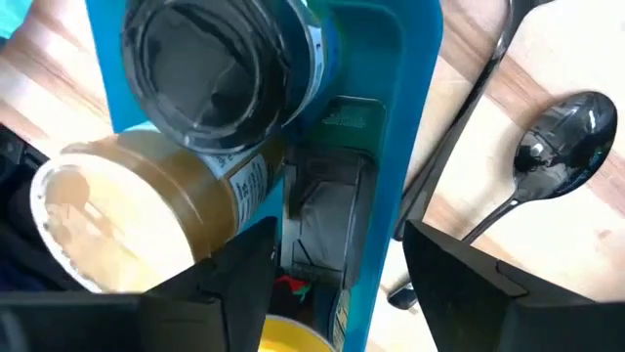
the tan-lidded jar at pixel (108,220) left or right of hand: left
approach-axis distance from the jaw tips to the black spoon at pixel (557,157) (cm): 5
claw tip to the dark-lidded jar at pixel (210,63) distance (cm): 7
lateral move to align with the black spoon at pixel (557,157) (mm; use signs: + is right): 111
